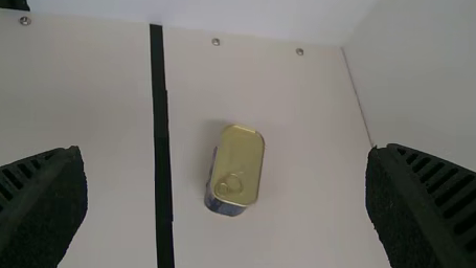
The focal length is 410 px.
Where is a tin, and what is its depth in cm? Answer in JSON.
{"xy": [238, 164], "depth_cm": 47.9}
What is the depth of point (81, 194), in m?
0.112
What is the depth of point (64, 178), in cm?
10.1
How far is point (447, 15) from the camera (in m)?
0.505
